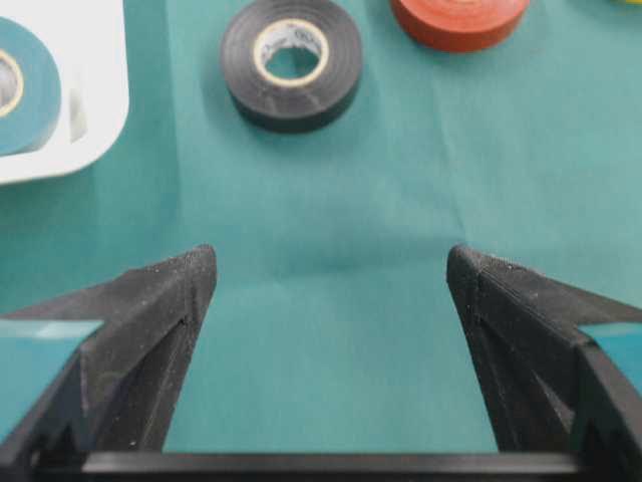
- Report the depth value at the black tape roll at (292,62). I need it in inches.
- 13.1 in
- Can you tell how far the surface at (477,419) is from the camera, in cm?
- 28.0 cm
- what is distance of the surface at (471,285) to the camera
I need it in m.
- 0.142 m
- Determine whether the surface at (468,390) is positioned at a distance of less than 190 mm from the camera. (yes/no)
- no
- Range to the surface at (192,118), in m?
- 0.325 m
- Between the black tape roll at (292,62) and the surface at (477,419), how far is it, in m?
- 0.197 m
